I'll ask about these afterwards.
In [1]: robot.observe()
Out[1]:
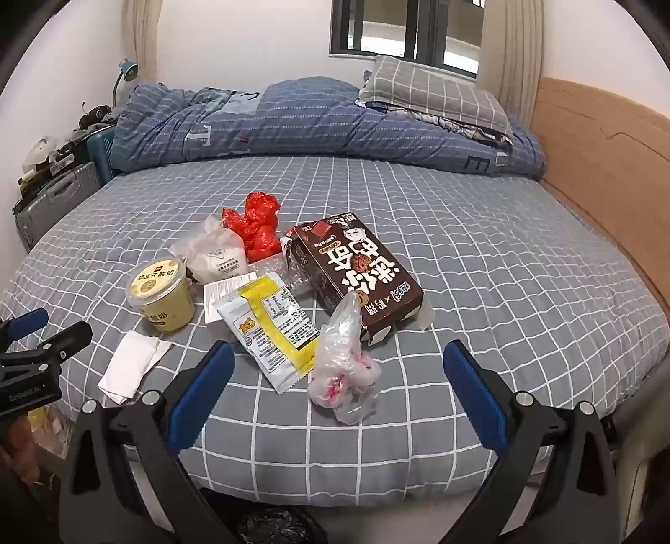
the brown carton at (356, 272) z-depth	28.7 cm
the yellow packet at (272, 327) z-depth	25.3 cm
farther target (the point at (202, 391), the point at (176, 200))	the point at (176, 200)
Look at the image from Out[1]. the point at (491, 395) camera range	6.7 cm
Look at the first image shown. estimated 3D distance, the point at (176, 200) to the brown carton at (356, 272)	57.2 cm
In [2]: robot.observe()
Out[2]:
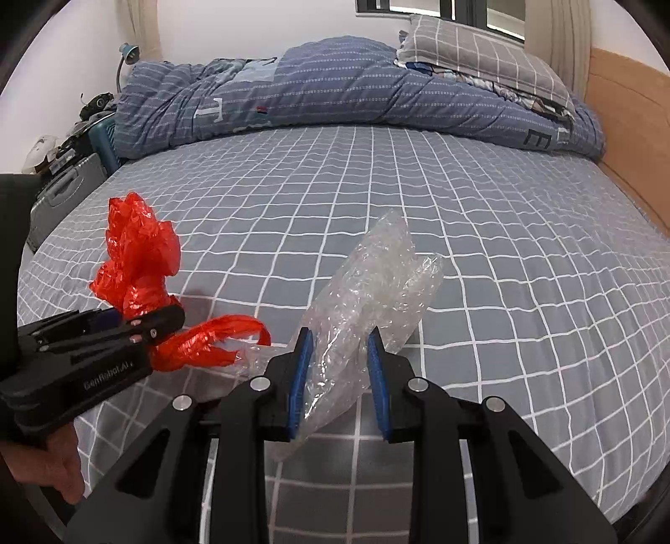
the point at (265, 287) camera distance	25.4 cm
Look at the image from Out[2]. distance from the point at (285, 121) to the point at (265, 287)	66.7 cm
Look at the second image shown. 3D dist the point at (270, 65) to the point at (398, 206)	68.7 cm
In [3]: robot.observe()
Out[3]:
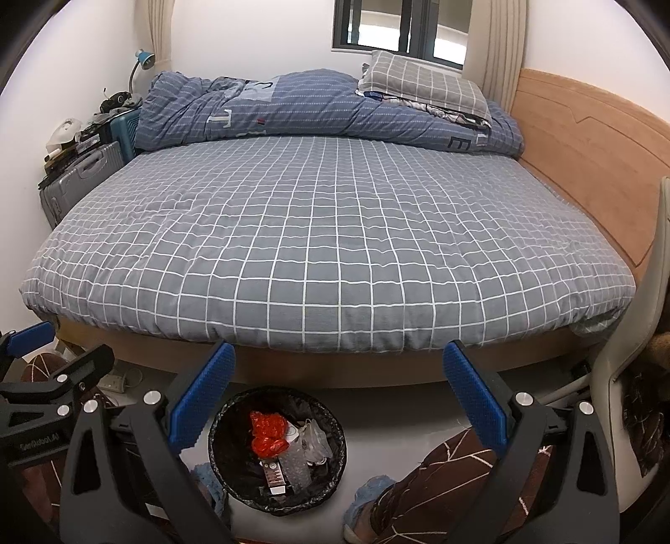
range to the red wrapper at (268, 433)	47.9 cm
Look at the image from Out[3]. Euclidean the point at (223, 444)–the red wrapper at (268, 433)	10.7 cm
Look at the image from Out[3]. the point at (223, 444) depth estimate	42.6 cm
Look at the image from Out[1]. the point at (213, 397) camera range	8.3 cm
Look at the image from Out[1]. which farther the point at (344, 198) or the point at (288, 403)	the point at (344, 198)
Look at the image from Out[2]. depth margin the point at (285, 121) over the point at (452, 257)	42.4 cm
